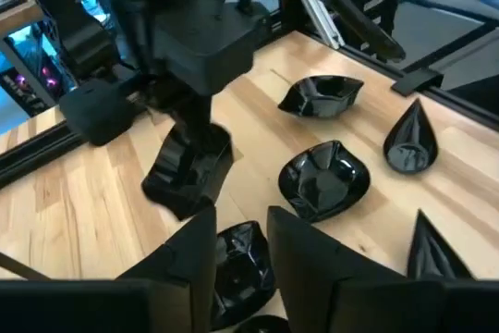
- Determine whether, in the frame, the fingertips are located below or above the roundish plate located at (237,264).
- The fingertips appear above the roundish plate located at (237,264) in the frame.
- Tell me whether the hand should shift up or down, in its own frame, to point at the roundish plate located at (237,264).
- In the gripper's frame, pointing straight at the roundish plate located at (237,264) requires the gripper to move down.
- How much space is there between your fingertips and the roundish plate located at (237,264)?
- The fingertips are 18.6 centimetres from the roundish plate located at (237,264).
